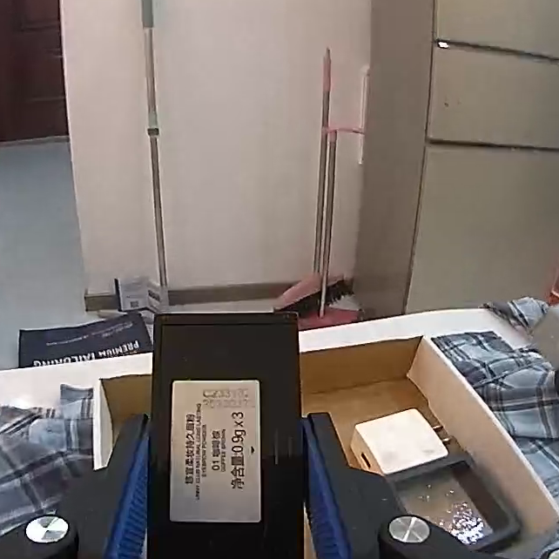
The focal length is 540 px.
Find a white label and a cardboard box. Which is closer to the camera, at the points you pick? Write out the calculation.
White label: at (215, 418), depth ≈ 11.2 cm
Cardboard box: at (374, 379), depth ≈ 38.6 cm
Depths: 11.2 < 38.6
Answer: white label
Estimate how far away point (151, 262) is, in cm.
180.0
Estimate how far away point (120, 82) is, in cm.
150.2
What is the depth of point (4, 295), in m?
1.952
